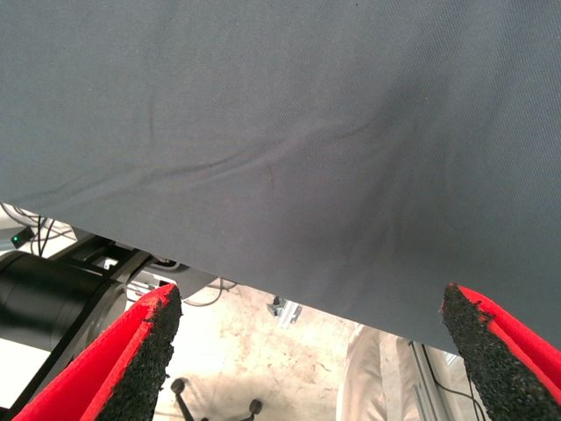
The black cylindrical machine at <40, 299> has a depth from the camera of 464 millimetres.
